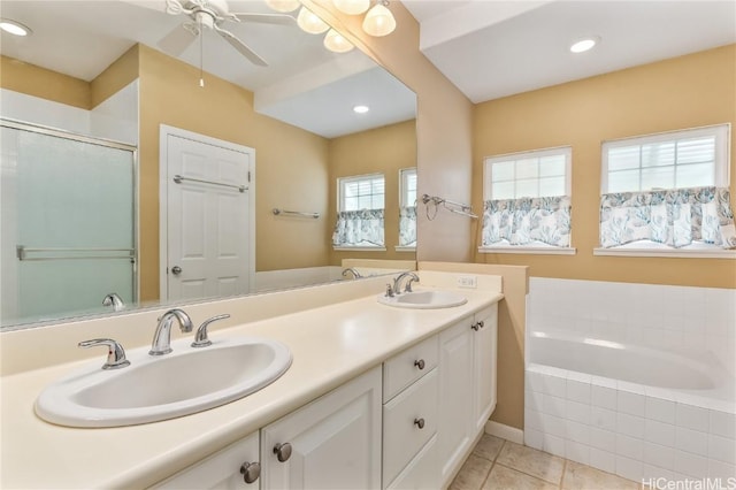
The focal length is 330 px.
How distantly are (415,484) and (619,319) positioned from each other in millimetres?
2231

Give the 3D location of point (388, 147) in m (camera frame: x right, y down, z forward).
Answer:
(0.12, -0.60, 2.03)

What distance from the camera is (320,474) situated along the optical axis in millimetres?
757

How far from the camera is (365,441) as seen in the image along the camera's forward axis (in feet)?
2.98

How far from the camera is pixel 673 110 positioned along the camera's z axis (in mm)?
2396

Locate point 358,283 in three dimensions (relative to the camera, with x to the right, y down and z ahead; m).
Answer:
(-0.05, 0.21, 1.79)

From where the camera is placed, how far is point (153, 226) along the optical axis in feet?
3.29

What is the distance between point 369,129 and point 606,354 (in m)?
2.36

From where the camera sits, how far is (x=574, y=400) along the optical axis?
1.75 metres

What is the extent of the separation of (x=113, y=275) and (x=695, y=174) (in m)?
3.43

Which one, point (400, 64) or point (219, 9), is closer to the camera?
point (219, 9)

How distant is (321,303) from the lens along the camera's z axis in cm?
154

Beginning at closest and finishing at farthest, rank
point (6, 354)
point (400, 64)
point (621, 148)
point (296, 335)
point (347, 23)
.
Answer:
1. point (6, 354)
2. point (296, 335)
3. point (347, 23)
4. point (400, 64)
5. point (621, 148)

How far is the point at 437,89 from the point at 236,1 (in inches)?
68.9

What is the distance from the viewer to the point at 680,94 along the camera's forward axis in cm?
238

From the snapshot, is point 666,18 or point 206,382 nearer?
point 206,382

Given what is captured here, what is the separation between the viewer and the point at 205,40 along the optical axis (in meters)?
1.12

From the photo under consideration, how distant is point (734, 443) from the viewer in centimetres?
141

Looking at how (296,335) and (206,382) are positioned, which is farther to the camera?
(296,335)

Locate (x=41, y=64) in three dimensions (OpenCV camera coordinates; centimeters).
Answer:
(-80, -44, 80)

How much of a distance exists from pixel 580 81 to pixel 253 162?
284cm

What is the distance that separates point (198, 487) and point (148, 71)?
3.57 feet

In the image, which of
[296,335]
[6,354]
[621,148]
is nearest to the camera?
[6,354]
